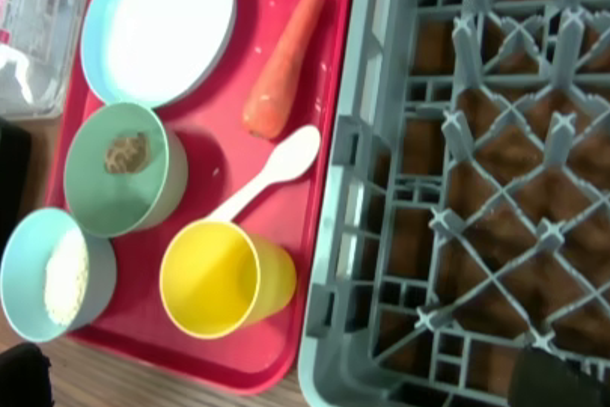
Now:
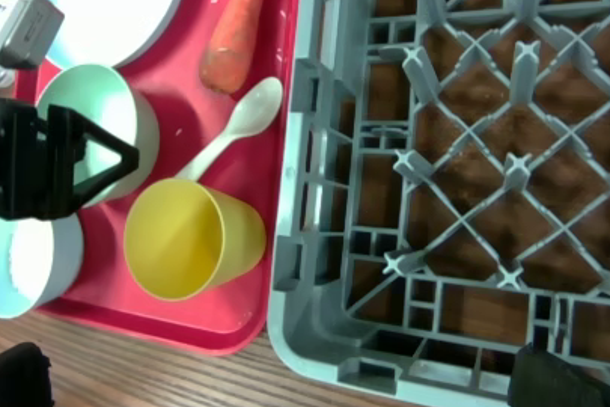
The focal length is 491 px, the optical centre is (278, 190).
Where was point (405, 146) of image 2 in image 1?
[438, 201]
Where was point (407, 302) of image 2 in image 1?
[434, 355]
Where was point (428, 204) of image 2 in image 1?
[458, 259]
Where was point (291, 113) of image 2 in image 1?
[332, 166]
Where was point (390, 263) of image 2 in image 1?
[422, 317]
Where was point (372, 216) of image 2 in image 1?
[402, 267]
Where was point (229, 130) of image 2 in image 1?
[266, 173]
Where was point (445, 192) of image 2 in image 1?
[476, 248]
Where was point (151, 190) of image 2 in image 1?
[188, 228]
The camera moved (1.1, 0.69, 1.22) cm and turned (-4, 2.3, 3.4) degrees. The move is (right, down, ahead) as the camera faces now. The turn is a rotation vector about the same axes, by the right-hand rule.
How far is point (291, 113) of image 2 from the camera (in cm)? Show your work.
Match in image 1: (332, 166)
Lens distortion: small
Corrected for the turn = (332, 166) rotated by (4, -2.3, -3.4) degrees = (310, 129)
Parallax in x = 310 - 291 = 19 px
Pixels from centre = 310 - 278 = 32 px
Depth = (focal length * move right - pixels from centre * move ahead) / parallax = (491 * 1.1 - 32 * 1.22) / 19 = (540.1 - 39.04) / 19 = 501.06 / 19 = 26.4 cm
